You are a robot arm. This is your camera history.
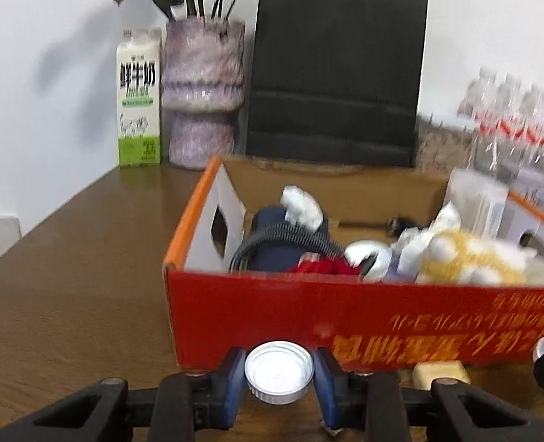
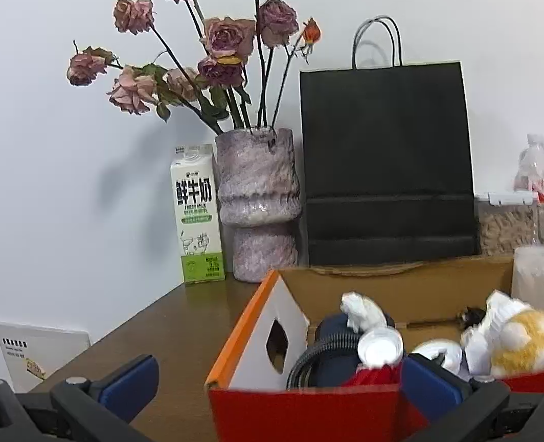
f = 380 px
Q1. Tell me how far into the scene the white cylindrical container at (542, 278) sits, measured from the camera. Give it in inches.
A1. 11.2

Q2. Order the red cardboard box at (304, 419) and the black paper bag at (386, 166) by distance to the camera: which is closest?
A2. red cardboard box

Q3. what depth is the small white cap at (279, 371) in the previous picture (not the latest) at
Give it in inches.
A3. 4.9

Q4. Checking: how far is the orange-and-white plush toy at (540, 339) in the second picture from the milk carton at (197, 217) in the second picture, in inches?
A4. 21.5

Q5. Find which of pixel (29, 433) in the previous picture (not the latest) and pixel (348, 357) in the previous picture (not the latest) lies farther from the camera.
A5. pixel (348, 357) in the previous picture (not the latest)

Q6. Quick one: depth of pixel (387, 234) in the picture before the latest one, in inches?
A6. 16.3

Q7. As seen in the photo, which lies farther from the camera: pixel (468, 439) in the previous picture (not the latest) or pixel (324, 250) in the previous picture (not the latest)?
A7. pixel (324, 250) in the previous picture (not the latest)

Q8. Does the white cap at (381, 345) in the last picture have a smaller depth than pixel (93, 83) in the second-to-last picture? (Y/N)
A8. Y

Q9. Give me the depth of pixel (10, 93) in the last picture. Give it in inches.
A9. 32.9

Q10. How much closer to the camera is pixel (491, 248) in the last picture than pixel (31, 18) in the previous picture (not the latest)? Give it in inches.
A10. 3.5

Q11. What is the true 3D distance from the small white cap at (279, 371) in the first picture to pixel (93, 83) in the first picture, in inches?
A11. 29.2

